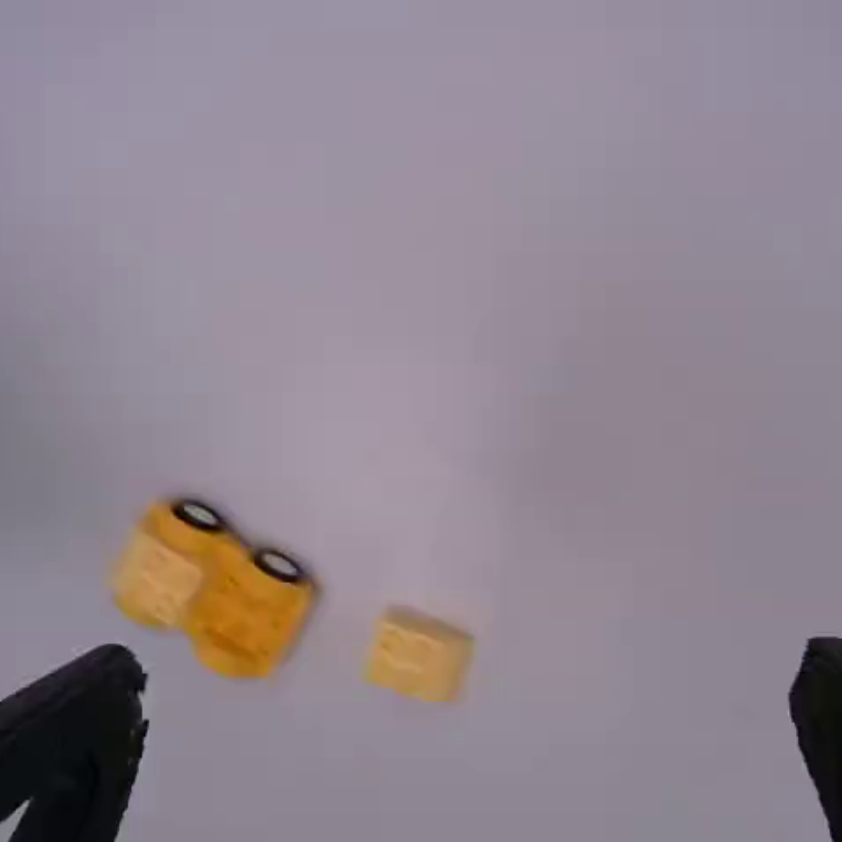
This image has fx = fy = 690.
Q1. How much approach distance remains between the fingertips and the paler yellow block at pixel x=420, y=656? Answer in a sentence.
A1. Looking down the gripper's axis, the fingertips are behind the paler yellow block at pixel x=420, y=656 by 18.4 cm.

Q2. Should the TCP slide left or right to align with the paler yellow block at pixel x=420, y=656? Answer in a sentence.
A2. Measured against the claw, the paler yellow block at pixel x=420, y=656 lies left.

